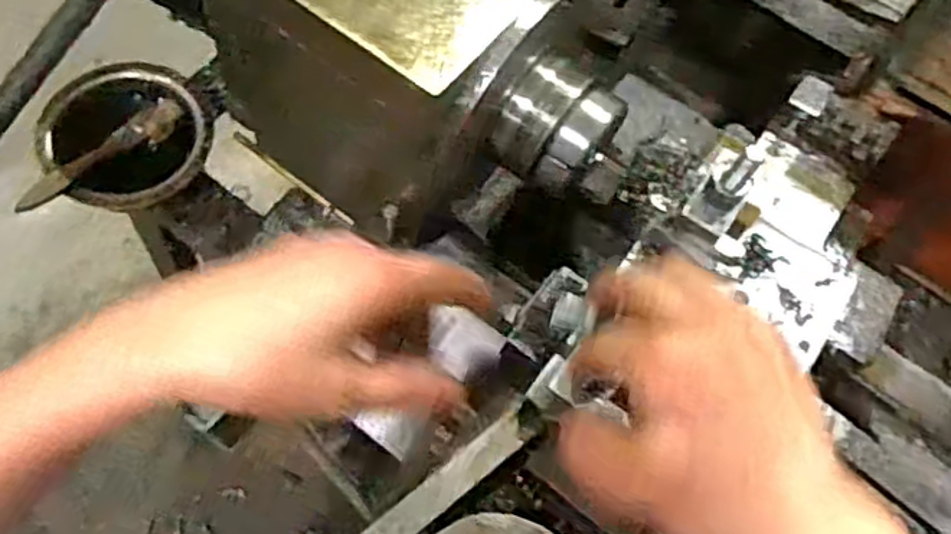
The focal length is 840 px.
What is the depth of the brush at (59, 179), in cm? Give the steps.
Opposite edges: (15, 212), (179, 105)
Real size parallel to the image plane ≈ 15.4 cm
Size in the image = √((179 − 15)² + (212 − 105)²) = 196 px
Depth = focal length × real size / size in the image = 840 × 15.4 / 196 = 66.0 cm
